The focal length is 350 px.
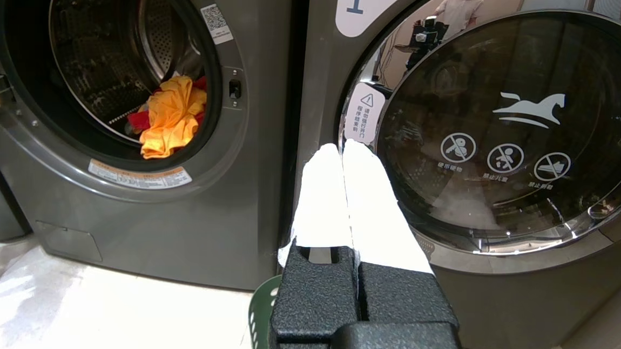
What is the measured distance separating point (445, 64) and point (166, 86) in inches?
26.28

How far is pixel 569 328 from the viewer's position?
87.2 centimetres

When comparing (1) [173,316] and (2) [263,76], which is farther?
(1) [173,316]

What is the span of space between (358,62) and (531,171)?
353 mm

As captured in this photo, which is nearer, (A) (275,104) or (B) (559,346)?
(A) (275,104)

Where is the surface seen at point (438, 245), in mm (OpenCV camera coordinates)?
(262, 146, 734)

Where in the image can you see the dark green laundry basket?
(260, 318)

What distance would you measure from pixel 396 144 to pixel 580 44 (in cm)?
29.1

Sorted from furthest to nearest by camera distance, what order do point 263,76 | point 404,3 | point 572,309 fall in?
point 572,309 > point 263,76 > point 404,3

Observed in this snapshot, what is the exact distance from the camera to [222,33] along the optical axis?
2.046 feet

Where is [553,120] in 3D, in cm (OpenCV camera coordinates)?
(37.9, -8.4, 54.7)

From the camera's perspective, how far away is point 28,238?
3.771ft

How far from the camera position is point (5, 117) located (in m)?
0.772

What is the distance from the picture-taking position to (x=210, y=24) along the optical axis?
2.049 ft

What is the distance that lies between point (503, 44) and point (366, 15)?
0.640 feet

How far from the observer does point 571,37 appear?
475 mm

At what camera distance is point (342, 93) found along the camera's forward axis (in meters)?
0.581

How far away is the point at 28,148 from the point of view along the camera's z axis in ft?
2.637
